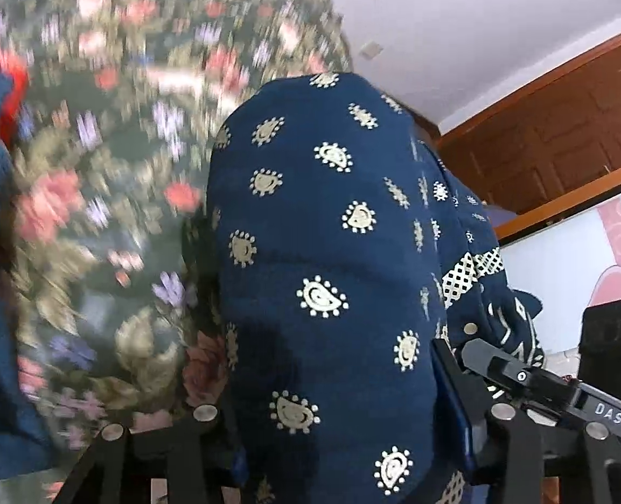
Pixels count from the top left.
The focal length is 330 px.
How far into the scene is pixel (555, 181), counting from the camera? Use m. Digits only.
1.353

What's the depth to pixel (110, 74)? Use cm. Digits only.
20.3

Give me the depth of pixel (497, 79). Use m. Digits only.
1.566

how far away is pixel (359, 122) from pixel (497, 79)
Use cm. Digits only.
207.5

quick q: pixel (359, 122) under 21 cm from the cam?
Yes.

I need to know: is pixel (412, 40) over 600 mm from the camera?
Yes.

